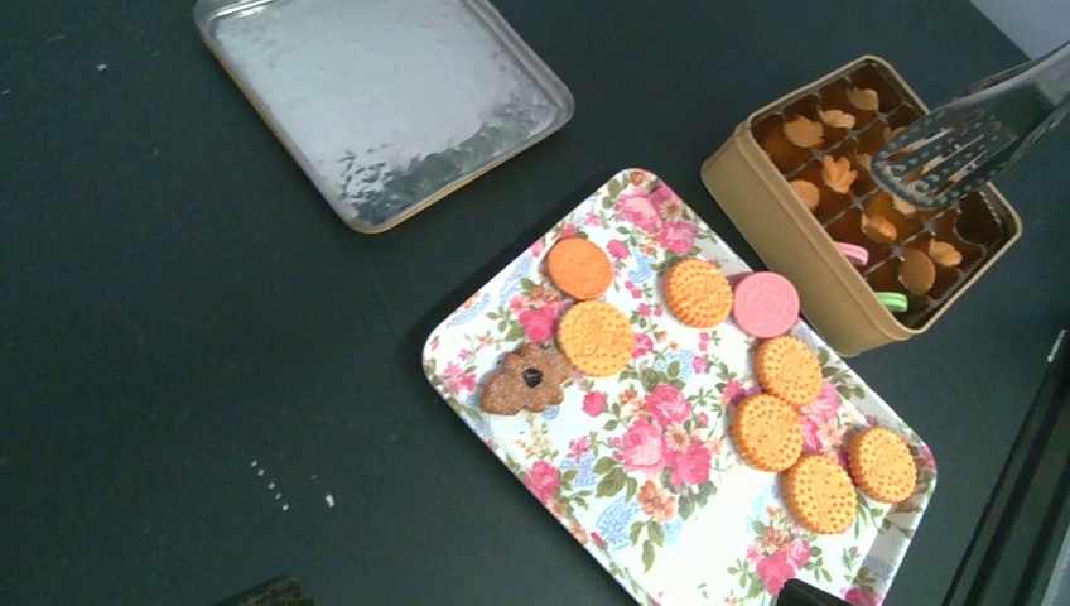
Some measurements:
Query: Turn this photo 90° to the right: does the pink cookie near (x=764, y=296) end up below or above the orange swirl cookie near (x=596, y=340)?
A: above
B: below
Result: B
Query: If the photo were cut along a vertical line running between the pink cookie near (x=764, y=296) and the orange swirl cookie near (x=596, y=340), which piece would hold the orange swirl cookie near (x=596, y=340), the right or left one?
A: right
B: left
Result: B
